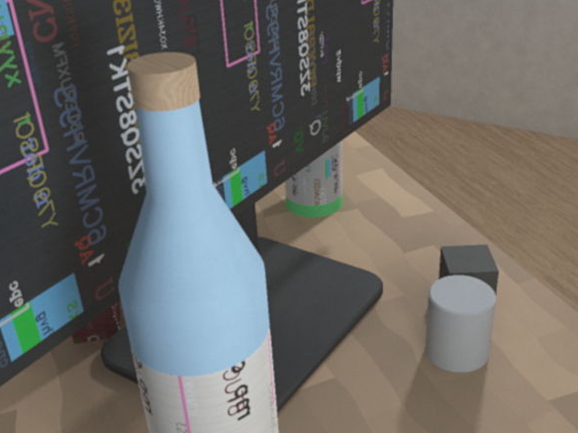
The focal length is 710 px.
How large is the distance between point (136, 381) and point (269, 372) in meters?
0.209

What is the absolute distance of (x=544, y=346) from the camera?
23.11 inches

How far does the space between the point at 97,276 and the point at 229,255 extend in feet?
0.467

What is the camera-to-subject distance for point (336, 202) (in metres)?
0.792

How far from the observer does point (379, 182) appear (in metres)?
0.852

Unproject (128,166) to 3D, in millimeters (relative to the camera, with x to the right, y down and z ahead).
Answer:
(-101, -32, 458)

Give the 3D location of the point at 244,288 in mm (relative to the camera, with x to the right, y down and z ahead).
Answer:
(-22, 36, 358)

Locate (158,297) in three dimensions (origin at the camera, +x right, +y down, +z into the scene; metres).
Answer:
(-0.062, 0.039, 0.347)

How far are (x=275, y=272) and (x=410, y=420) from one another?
212mm

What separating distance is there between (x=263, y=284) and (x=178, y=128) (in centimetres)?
9.8

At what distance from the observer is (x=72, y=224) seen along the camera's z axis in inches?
17.01

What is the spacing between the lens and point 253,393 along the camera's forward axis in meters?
0.389

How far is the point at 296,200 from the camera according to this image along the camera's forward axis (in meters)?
0.786

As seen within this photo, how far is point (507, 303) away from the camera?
63.9cm

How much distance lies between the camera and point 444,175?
2.810 metres

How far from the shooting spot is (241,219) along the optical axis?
59.6 centimetres

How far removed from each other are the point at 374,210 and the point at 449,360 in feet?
0.873
